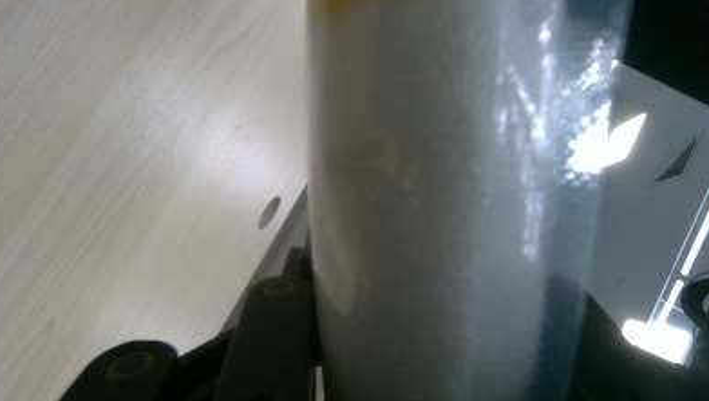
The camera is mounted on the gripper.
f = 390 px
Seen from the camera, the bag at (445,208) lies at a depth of 5.7 centimeters.
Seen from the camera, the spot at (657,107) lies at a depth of 273.1 centimeters.
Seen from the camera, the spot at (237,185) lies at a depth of 40.5 centimeters.
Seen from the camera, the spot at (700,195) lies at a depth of 255.5 centimeters.
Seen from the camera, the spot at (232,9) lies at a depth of 26.2 centimeters.
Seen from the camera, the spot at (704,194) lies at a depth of 254.9 centimeters.
